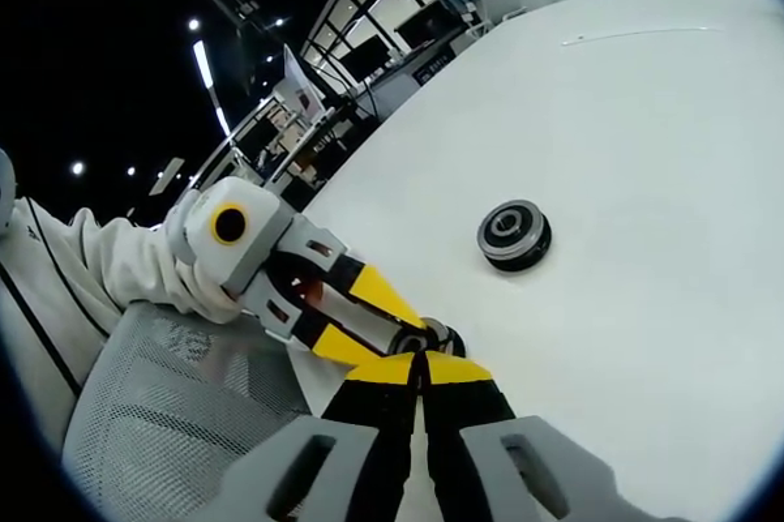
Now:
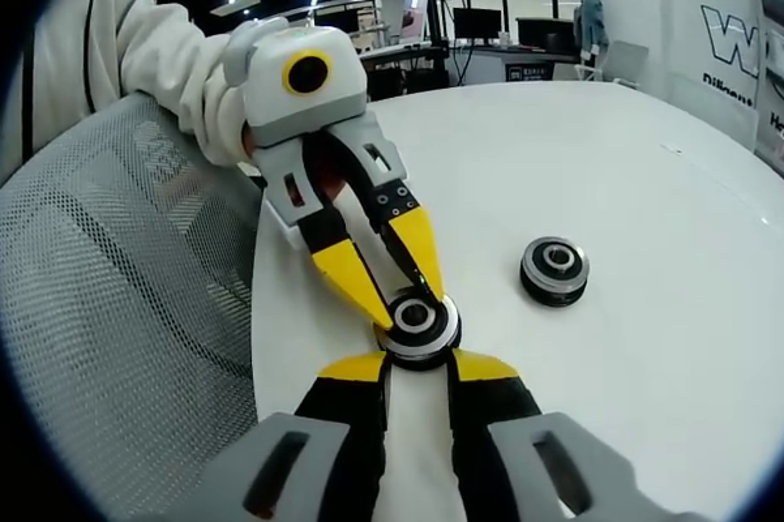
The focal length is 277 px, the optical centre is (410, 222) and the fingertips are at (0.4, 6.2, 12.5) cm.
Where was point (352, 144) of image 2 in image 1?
[298, 249]
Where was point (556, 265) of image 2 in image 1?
[508, 232]
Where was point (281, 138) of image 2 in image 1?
[249, 278]
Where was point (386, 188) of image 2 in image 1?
[336, 268]
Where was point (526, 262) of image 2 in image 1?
[483, 247]
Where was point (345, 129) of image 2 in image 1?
[287, 241]
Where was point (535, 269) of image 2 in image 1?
[493, 248]
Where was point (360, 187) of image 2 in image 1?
[323, 278]
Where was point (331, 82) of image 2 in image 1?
[251, 218]
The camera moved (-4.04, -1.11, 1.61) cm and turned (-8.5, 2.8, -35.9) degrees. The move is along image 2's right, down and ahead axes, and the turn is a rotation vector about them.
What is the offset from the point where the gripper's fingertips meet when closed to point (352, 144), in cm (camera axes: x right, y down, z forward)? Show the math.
Match in image 1: (298, 249)
Lens distortion: too large to triangulate
Depth by eye ≈ 15.7 cm
Right of the camera ≈ -3.4 cm
Down from the camera ≈ -4.6 cm
Offset = (right, down, depth) - fingertips = (-3.4, -4.6, 15.7) - (0.4, 6.2, 12.5) = (-3.8, -10.8, 3.2) cm
Between the fingers? no
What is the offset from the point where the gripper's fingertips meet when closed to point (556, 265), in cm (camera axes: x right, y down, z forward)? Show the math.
Match in image 1: (508, 232)
Lens distortion: too large to triangulate
Depth by eye ≈ 13.5 cm
Right of the camera ≈ 7.9 cm
Down from the camera ≈ 2.4 cm
Offset = (right, down, depth) - fingertips = (7.9, 2.4, 13.5) - (0.4, 6.2, 12.5) = (7.5, -3.8, 1.0) cm
Between the fingers? no
